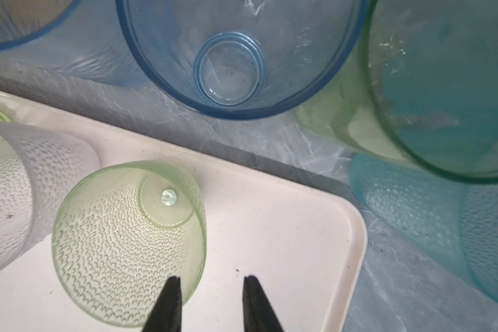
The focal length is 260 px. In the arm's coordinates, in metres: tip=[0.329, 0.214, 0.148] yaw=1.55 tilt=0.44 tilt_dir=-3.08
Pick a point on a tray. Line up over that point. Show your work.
Tray: pixel (1, 327)
Going straight down, the gripper lands at: (219, 199)
Gap right in the picture: about -0.195 m
Gap up in the picture: about -0.109 m
Picture right, in the arm's axes = (cos(yaw), sin(yaw)) = (cos(1.55), sin(1.55)) = (0.021, 1.000)
Picture up, in the arm's axes = (-sin(yaw), cos(yaw)) = (-1.000, 0.021)
Move = gap right * picture right + gap up * picture up = -0.195 * (0.021, 1.000) + (-0.109) * (-1.000, 0.021) = (0.105, -0.197) m
Target = tip + move = (0.329, 0.214) + (0.105, -0.197) = (0.434, 0.017) m
Length of the move = sqrt(0.105^2 + (-0.197)^2) = 0.223 m
Lined up before moving (within 0.02 m)? 0.223 >= 0.02, so no
